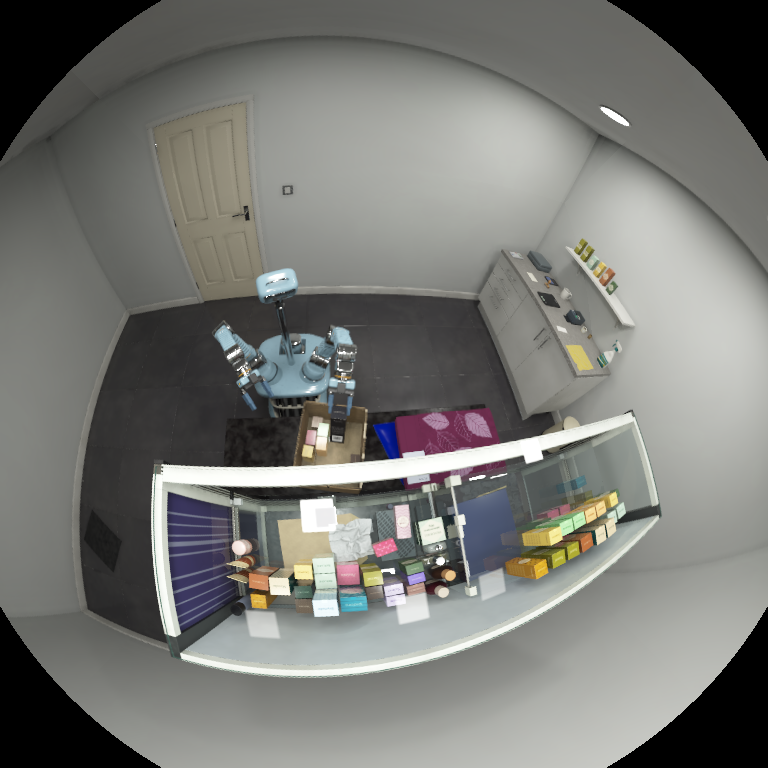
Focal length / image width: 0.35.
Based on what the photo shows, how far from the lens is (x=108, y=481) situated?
135.3 cm

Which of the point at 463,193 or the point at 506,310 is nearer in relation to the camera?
the point at 463,193

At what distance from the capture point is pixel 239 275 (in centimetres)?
229.7

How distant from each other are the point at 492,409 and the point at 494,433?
110.2cm

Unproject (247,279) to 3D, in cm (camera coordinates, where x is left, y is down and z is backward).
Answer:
(140.7, -107.7, -236.6)

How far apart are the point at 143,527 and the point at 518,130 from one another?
173.27 inches

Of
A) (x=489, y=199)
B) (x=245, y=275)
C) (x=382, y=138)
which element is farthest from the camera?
(x=245, y=275)

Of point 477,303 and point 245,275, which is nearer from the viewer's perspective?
point 245,275

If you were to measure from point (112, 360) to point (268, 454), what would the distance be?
265.0 centimetres

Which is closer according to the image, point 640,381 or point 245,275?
point 640,381

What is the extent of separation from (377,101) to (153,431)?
10.291 feet

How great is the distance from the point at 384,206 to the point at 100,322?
321.9 cm

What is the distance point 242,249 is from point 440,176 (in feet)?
6.172

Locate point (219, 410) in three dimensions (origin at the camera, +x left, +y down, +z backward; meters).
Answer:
(1.366, 0.220, -1.925)

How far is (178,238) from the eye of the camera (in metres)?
1.693

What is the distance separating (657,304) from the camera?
3.846 ft

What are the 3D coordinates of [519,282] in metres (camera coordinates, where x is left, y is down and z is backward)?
(-1.273, -0.953, -2.167)

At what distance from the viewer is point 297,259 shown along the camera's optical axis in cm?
229.5

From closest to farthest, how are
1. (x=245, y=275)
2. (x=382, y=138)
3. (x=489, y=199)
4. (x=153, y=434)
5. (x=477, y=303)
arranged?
1. (x=382, y=138)
2. (x=153, y=434)
3. (x=489, y=199)
4. (x=245, y=275)
5. (x=477, y=303)

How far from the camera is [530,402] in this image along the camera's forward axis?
216.4 centimetres

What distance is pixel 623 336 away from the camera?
154.6cm

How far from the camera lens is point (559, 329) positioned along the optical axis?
5.906ft

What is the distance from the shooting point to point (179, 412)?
6.020ft
